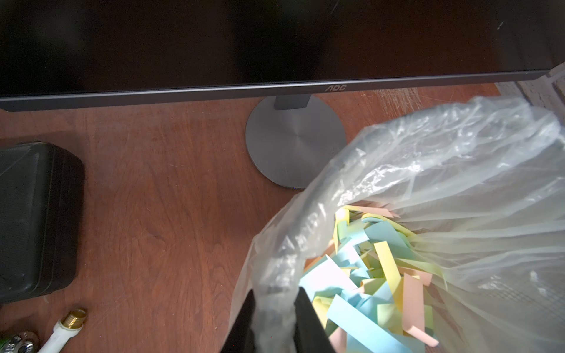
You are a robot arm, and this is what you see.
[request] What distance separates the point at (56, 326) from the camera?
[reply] About 24.3 centimetres
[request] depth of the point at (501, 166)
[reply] About 12.6 centimetres
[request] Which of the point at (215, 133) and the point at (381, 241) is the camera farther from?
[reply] The point at (215, 133)
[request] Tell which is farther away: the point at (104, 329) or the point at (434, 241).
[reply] The point at (104, 329)
